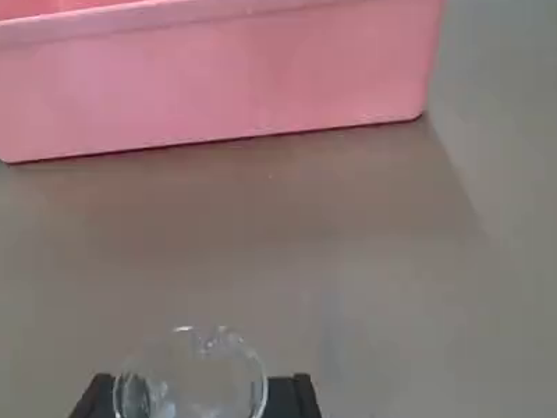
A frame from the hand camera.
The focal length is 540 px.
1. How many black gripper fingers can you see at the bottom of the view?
Two
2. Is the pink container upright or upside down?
Upright
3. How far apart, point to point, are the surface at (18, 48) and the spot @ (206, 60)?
4.4 in.
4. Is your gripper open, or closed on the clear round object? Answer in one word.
Closed
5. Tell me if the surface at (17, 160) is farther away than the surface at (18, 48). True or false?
True.
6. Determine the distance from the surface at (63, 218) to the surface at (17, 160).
3.2 in.
